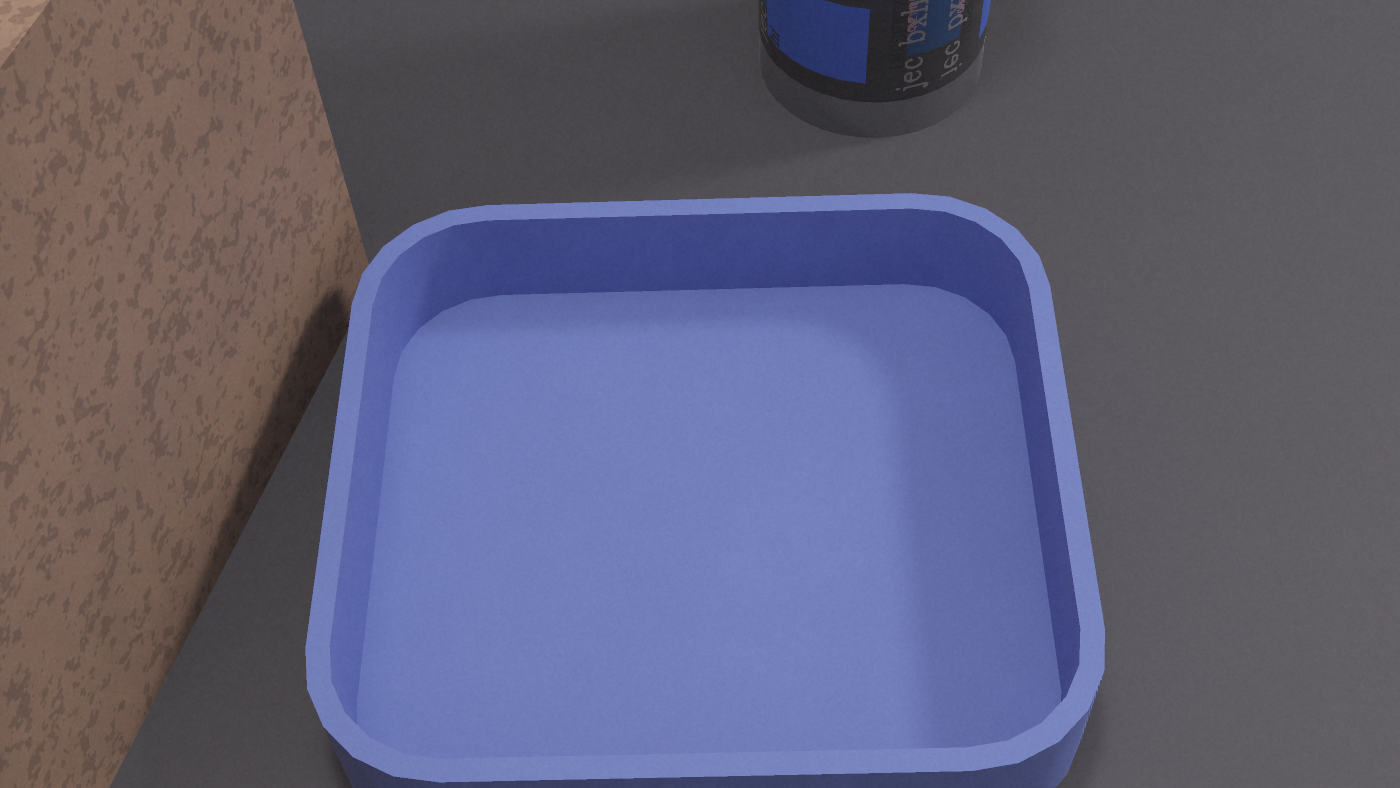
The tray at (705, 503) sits 45.7 centimetres from the camera.
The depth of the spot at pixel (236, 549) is 45.7 centimetres.
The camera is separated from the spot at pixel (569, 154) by 53.4 centimetres.
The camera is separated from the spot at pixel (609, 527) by 45.3 centimetres.
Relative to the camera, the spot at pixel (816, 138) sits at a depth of 53.5 centimetres.
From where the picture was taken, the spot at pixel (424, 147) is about 53.8 centimetres away.
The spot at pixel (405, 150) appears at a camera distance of 53.7 centimetres.
